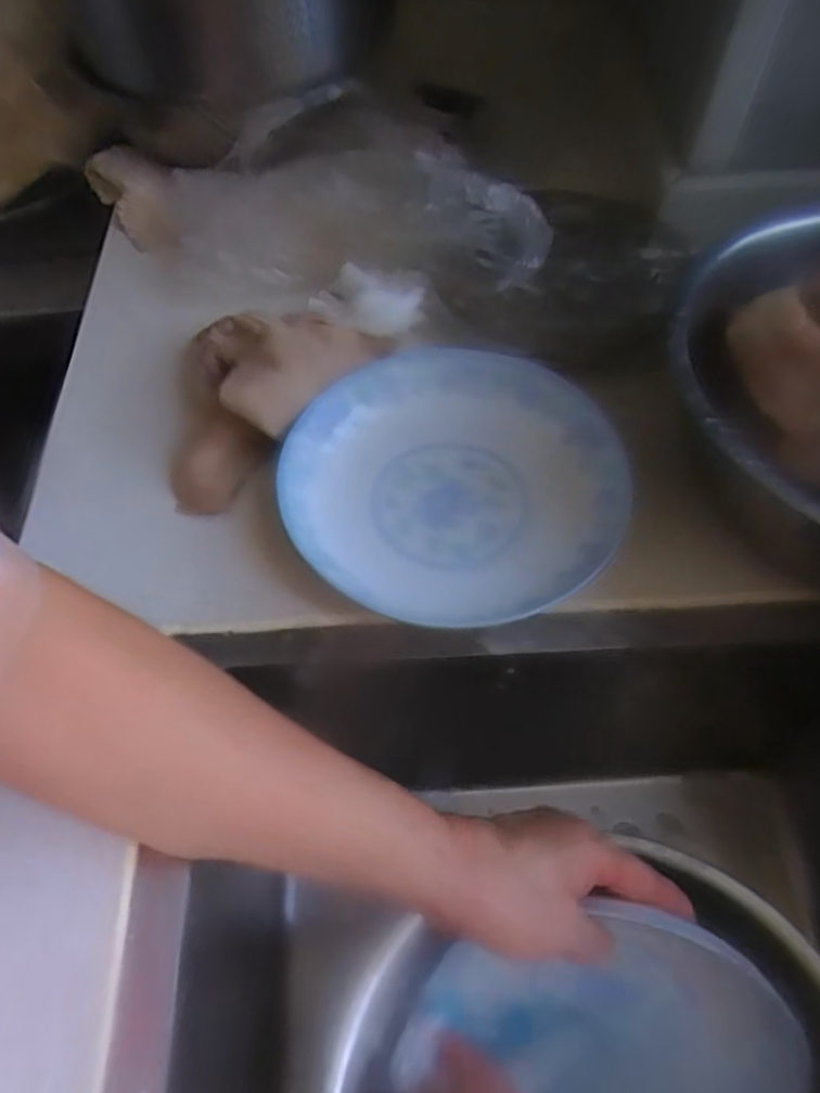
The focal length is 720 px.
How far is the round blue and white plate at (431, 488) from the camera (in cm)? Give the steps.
Edge pixels: (275, 488), (632, 488)
Real span ~ 19.0 cm
Span in the image = 632 - 275 = 357 px
Distance = focal length * real span / span in the image = 720 * 19.0 / 357 = 38.3 cm
